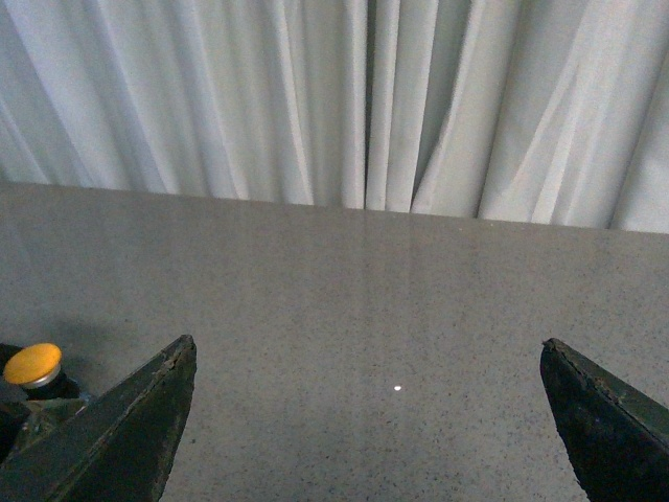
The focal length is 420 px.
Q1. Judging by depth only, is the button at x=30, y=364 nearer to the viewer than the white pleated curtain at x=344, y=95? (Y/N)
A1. Y

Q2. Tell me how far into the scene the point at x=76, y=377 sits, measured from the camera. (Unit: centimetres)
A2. around 39.5 cm

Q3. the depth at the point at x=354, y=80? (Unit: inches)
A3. around 21.8 in

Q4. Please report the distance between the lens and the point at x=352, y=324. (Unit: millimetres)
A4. around 448 mm

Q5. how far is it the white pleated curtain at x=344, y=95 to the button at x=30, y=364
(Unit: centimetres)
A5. around 47.6 cm

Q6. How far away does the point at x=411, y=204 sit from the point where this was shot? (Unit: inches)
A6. around 25.7 in

